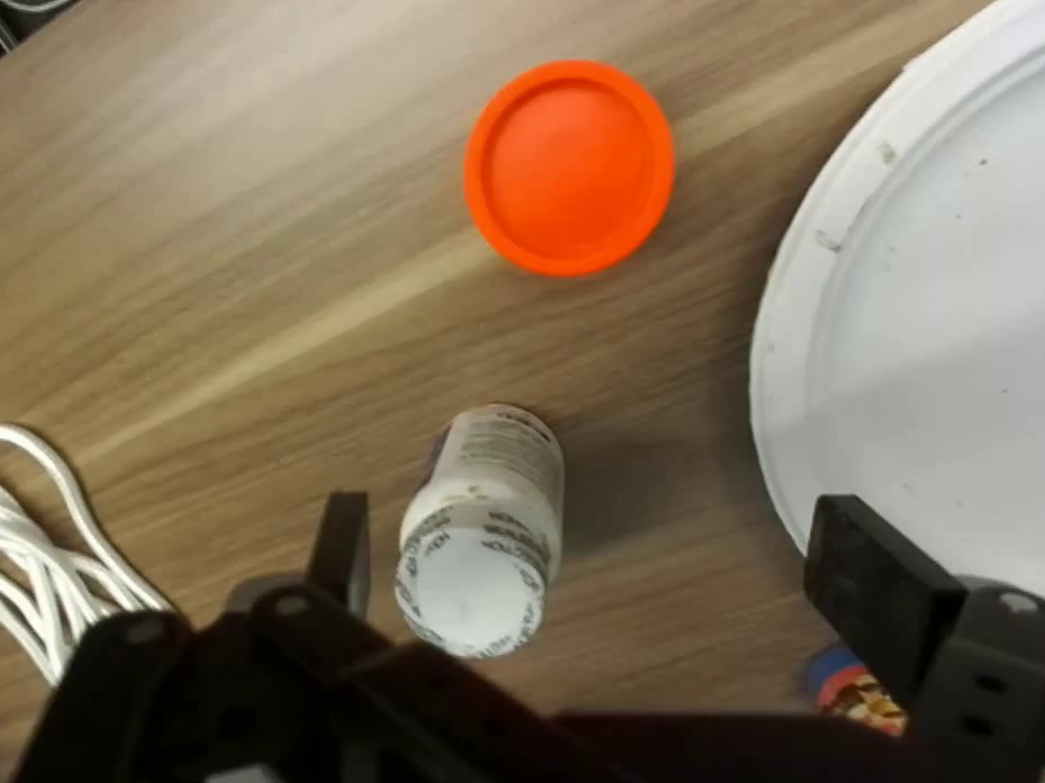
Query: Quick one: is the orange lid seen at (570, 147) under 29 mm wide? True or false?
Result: false
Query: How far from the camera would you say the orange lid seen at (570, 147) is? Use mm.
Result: about 201 mm
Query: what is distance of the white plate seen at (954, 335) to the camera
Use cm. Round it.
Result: about 25 cm
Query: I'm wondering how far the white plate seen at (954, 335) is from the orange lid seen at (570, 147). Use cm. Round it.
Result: about 14 cm
